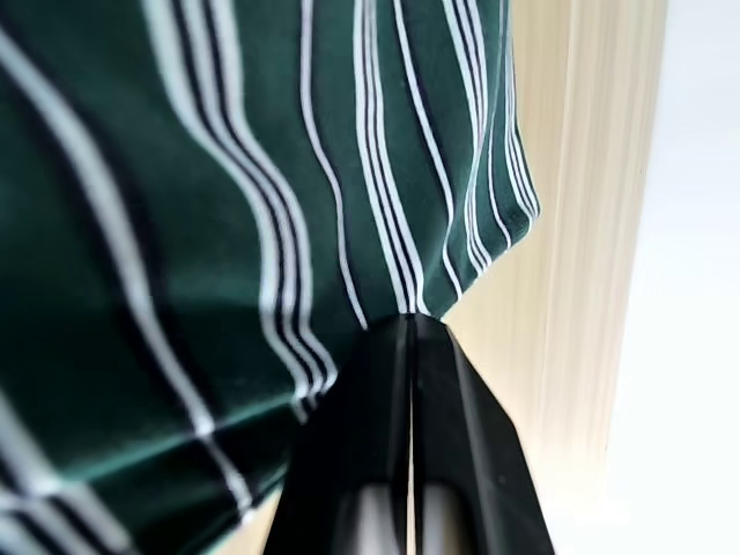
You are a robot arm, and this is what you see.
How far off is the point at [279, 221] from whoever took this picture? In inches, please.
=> 3.3 inches
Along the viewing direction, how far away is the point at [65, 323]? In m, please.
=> 0.065 metres
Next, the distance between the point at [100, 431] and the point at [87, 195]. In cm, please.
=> 4.6 centimetres
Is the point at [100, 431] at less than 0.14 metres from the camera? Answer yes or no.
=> yes
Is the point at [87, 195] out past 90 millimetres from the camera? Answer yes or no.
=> no
